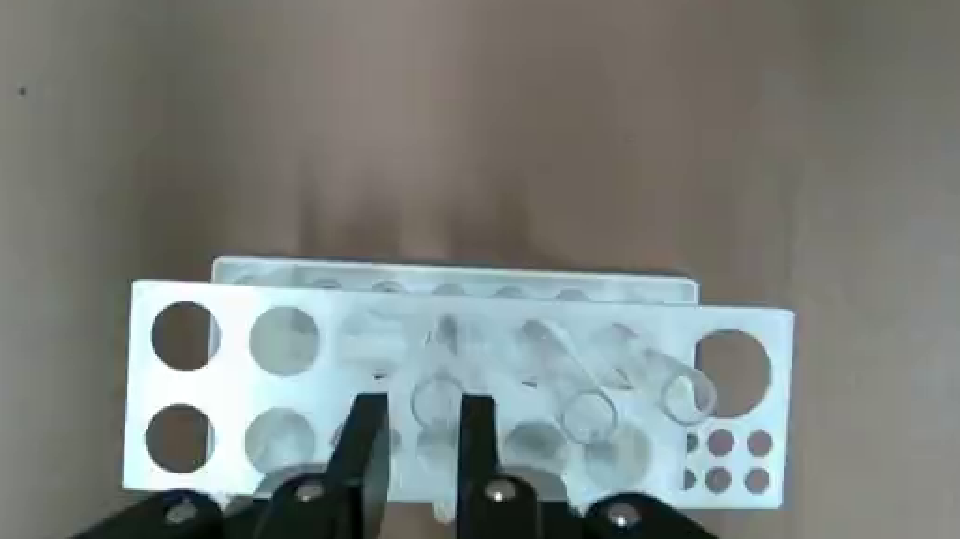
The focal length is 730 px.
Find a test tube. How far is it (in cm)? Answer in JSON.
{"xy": [584, 412], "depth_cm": 24.0}
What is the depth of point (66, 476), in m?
0.326
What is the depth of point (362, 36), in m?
0.330
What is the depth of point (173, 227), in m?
0.327
